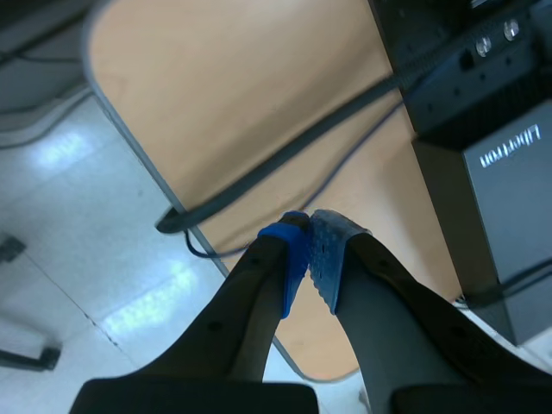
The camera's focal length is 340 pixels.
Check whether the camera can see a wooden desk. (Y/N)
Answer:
Y.
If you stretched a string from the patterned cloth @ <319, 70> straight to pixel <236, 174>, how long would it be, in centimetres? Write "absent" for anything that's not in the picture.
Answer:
absent
